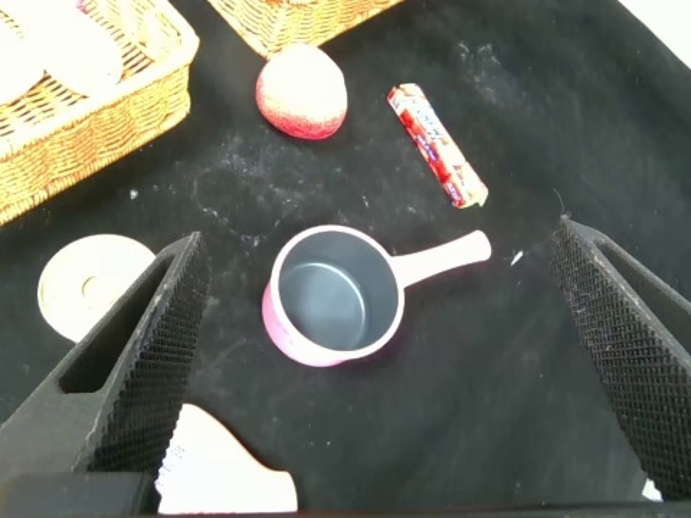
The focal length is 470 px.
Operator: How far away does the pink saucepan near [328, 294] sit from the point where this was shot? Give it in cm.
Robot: 34.7 cm
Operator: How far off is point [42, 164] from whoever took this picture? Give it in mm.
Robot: 276 mm
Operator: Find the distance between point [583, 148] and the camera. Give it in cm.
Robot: 51.1 cm
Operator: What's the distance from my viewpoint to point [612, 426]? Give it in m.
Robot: 0.387 m
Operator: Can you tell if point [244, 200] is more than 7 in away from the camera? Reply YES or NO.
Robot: YES
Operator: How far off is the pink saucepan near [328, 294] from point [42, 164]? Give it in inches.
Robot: 7.9 in
